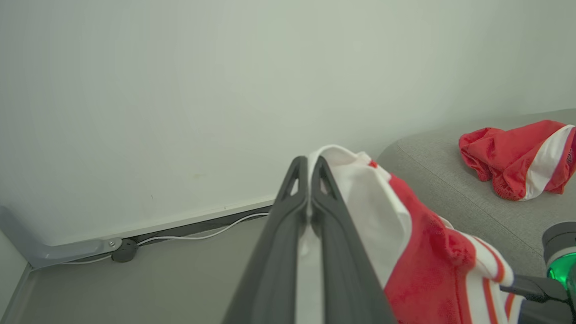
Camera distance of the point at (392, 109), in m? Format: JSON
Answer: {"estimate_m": 0.717}
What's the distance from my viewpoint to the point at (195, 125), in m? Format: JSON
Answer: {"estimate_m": 0.540}
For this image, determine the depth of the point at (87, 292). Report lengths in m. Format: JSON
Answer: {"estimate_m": 0.544}
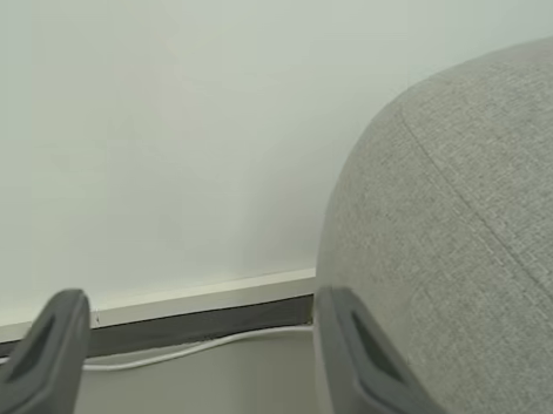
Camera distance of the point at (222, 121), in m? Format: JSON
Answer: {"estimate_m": 0.454}
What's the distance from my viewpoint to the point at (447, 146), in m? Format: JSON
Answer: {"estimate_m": 0.245}
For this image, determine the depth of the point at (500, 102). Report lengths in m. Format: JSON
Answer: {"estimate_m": 0.248}
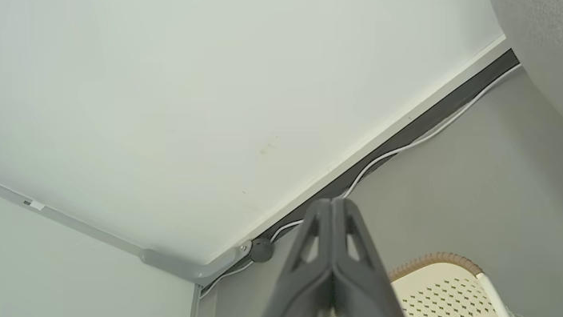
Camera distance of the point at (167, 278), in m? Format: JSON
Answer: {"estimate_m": 0.884}
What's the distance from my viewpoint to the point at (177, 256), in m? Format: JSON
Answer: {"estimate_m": 0.916}
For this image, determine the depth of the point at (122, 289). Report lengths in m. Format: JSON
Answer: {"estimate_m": 0.803}
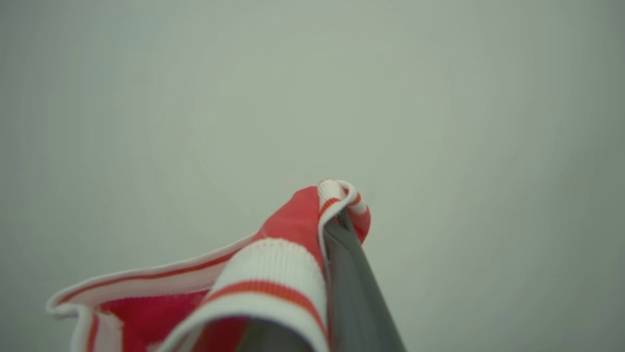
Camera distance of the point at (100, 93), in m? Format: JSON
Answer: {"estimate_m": 0.433}
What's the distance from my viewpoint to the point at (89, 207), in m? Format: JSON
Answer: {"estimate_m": 0.469}
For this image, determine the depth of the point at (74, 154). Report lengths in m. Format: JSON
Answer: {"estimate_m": 0.449}
